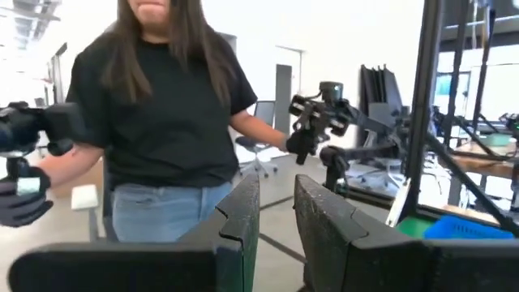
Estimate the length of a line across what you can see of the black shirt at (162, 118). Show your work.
Real span ≈ 35.2 cm
Edge pixels: (162, 45), (162, 186)
Apparent span = 186 - 45 = 141 px
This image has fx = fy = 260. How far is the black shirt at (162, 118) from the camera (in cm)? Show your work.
Depth = focal length * real span / apparent span = 260 * 35.2 / 141 = 64.9 cm
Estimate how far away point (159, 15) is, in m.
0.604
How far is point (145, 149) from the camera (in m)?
0.645
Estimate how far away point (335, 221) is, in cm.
6.7
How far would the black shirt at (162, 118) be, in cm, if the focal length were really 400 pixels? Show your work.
Depth = focal length * real span / apparent span = 400 * 35.2 / 141 = 99.9 cm
